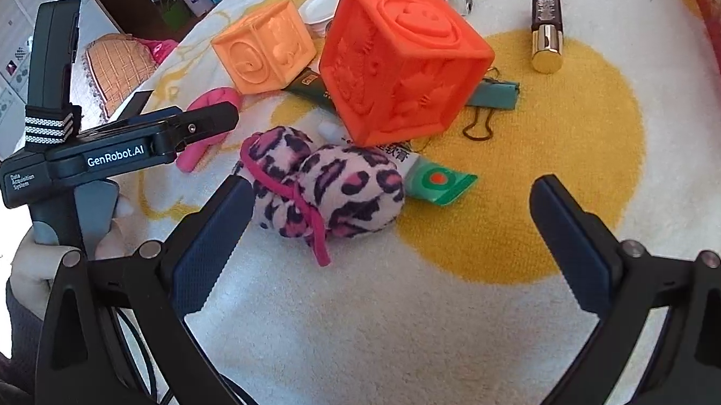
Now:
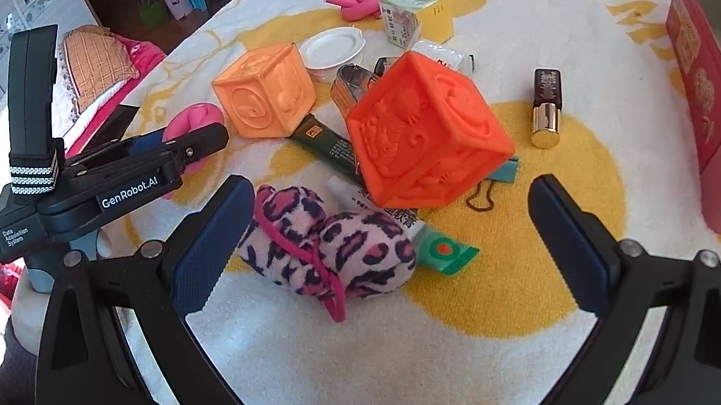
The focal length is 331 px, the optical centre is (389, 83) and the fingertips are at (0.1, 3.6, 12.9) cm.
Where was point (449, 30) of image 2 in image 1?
out of view
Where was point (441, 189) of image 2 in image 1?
[426, 114]
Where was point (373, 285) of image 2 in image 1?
[357, 220]
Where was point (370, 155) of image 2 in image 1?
[344, 95]
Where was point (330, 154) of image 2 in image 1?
[324, 99]
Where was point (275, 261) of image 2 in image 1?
[257, 200]
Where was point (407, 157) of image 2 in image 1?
[372, 88]
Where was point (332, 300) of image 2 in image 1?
[314, 240]
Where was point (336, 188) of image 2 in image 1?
[326, 130]
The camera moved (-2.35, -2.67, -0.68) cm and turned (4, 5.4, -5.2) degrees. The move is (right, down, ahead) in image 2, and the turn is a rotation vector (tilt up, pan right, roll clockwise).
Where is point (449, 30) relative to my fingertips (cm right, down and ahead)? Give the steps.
In image 1: out of view, so can't triangulate
Estimated depth ≈ 29.9 cm
Right of the camera = (x - centre x) * depth / focal length = (449 - 389) * 29.9 / 331 = 5.4 cm
Down from the camera = (y - centre y) * depth / focal length = (30 - 83) * 29.9 / 331 = -4.8 cm
From the fingertips = (right, down, depth) - fingertips = (5.4, -4.8, 29.9) - (0.1, 3.6, 12.9) = (5.3, -8.4, 17.0) cm
Between the fingers? no
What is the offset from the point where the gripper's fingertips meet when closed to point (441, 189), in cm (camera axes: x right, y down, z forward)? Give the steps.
In image 1: (426, 114)
Lens distortion: too large to triangulate
Estimated depth ≈ 14.6 cm
Right of the camera ≈ 2.4 cm
Down from the camera ≈ 4.9 cm
From the fingertips = (right, down, depth) - fingertips = (2.4, 4.9, 14.6) - (0.1, 3.6, 12.9) = (2.3, 1.3, 1.7) cm
Between the fingers? maybe
